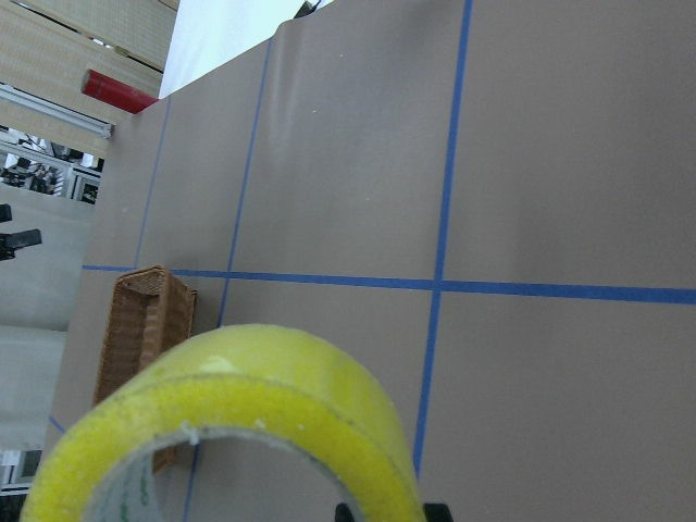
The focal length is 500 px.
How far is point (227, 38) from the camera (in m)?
1.16
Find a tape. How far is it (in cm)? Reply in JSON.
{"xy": [274, 385], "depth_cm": 12.3}
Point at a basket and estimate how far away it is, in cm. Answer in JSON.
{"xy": [141, 315], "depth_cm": 95.1}
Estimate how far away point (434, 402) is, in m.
0.46
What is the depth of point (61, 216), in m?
1.87
